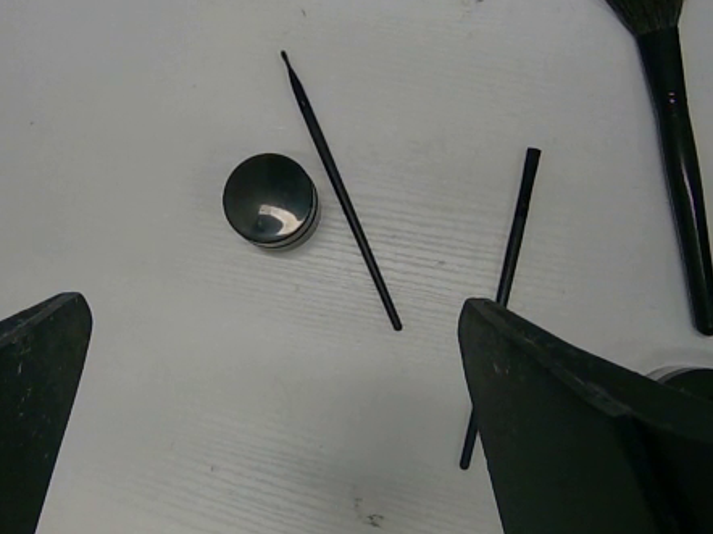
Prompt: What depth would a depth sensor at the camera report for the spot at pixel (615, 23) in inches? Return JSON.
Response: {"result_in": 13.1}

Prompt: Taking depth into account, what's the distance between the black pencil seen at (508, 270) and the small black pot seen at (273, 199) in inches? Return JSON.
Response: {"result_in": 4.8}

Prompt: How much distance separates the camera from the thin black brush seen at (339, 187) in inches? Return JSON.
Response: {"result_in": 13.0}

